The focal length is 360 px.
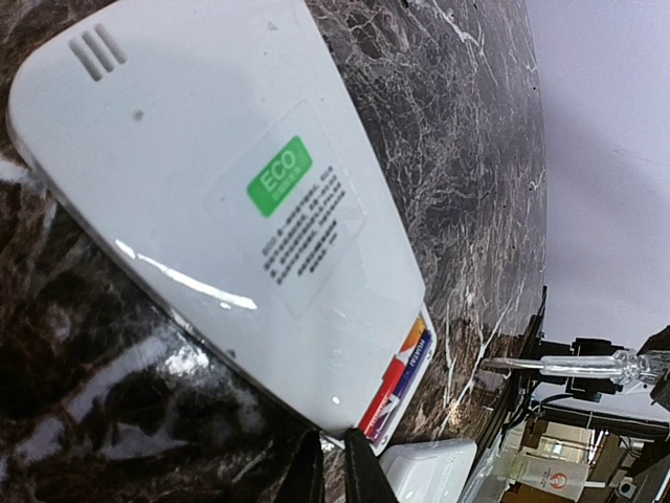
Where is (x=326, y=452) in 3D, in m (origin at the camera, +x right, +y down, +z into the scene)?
(0.000, 0.066, 0.107)

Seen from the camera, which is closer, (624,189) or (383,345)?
(383,345)

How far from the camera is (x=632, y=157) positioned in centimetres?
45.6

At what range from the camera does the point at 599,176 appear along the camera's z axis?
1.641ft

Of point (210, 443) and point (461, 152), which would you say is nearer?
point (210, 443)

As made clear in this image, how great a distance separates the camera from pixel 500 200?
251mm

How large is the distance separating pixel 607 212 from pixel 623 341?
0.865 ft

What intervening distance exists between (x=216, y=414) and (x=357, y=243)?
0.168ft

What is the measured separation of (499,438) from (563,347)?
177mm

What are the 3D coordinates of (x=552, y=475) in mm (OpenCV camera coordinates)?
(470, 462, 544)

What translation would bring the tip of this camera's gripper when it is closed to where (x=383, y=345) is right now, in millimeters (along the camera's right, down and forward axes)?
(14, -28, 5)

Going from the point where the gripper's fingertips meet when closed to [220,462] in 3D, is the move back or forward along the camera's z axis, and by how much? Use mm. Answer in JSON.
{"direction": "back", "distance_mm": 18}

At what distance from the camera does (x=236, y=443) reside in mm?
78

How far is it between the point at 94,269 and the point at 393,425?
0.341ft

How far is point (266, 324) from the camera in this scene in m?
0.064

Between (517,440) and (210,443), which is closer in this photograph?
(210,443)

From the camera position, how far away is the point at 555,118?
0.521 meters

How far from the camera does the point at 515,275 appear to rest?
319 mm

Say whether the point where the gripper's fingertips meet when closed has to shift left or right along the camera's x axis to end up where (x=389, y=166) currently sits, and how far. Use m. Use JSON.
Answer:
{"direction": "right", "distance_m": 0.020}

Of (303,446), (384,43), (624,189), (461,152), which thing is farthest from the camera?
(624,189)

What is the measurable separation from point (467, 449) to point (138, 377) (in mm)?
205

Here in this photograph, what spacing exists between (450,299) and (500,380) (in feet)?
0.731

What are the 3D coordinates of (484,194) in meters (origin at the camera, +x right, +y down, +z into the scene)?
(0.101, -0.037, 0.212)

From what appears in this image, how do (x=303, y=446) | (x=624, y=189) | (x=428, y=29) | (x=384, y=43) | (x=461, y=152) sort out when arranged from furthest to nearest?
(x=624, y=189) > (x=461, y=152) > (x=428, y=29) > (x=384, y=43) > (x=303, y=446)

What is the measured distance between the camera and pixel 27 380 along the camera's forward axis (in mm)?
43

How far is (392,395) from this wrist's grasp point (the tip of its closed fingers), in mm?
25

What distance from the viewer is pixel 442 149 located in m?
0.156
